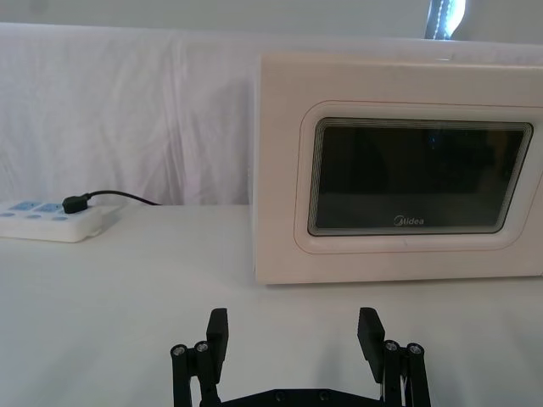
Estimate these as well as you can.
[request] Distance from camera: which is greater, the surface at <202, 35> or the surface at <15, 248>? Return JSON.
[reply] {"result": "surface at <202, 35>"}
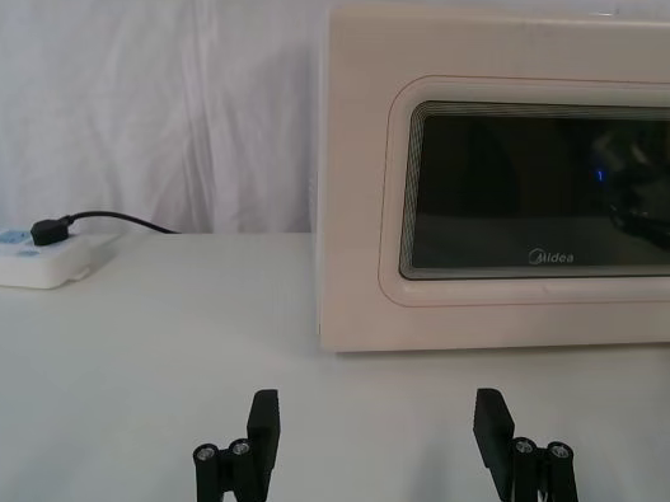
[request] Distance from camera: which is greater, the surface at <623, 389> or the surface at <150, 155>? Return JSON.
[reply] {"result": "surface at <150, 155>"}
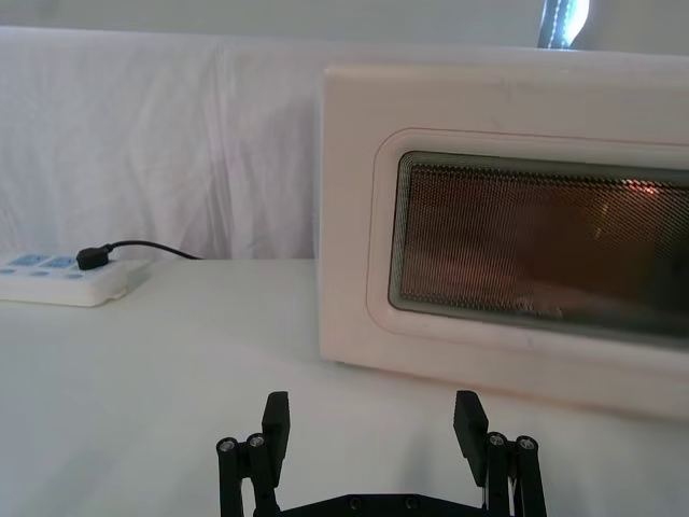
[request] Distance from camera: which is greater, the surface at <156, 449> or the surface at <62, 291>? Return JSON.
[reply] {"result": "surface at <62, 291>"}
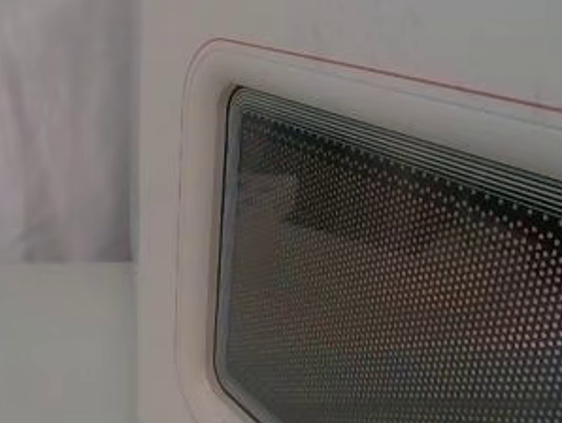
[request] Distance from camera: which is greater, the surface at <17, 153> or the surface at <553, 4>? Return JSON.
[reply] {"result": "surface at <17, 153>"}
